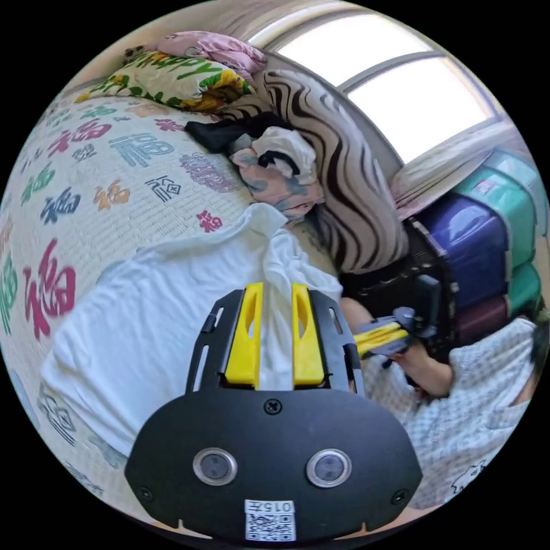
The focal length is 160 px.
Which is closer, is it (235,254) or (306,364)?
(306,364)

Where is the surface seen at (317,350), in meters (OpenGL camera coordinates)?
(0.019, -0.034, -0.072)

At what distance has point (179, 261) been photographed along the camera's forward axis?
0.21m

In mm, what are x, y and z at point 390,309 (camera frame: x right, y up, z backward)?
(410, -104, -498)

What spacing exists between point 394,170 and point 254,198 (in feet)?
3.08

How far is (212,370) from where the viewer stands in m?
0.06

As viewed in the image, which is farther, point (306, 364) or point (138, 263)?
point (138, 263)

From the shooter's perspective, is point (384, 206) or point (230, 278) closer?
point (230, 278)

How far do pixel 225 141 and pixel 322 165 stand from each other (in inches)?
12.33

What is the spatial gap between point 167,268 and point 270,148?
1.288ft

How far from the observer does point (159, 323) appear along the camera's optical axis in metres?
0.16

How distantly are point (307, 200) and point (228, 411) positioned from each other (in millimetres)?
501

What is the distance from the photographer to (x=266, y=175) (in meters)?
0.39

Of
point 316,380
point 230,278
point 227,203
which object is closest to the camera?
point 316,380

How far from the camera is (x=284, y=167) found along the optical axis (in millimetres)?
375

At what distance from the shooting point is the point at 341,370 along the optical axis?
0.205 ft

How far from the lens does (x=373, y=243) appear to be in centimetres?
44.2

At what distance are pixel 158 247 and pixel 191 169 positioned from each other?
0.780 feet

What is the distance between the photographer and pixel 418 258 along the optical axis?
18.41 inches

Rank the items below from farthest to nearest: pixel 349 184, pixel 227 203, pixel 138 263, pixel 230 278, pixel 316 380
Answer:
pixel 349 184 → pixel 227 203 → pixel 230 278 → pixel 138 263 → pixel 316 380

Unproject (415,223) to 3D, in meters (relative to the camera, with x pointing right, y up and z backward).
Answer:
(0.644, 0.267, -0.559)

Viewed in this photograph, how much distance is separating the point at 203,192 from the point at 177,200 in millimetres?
67

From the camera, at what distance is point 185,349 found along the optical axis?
0.568ft
